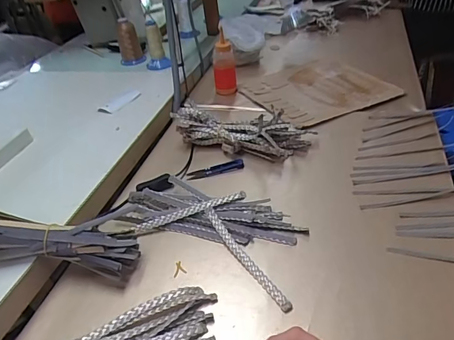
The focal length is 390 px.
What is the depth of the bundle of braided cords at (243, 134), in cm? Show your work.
Endpoints: (173, 119), (316, 132)
True size ~ 26.2 cm
Size in the image = sqrt((316 - 173)**2 + (132 - 119)**2) = 144 px
Distance = focal length * true size / size in the image = 390 * 26.2 / 144 = 71.0 cm
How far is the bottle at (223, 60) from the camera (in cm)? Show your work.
Endpoints: (220, 25), (226, 95)
True size ~ 16.5 cm
Size in the image = sqrt((226 - 220)**2 + (95 - 25)**2) = 70 px
Distance = focal length * true size / size in the image = 390 * 16.5 / 70 = 91.9 cm
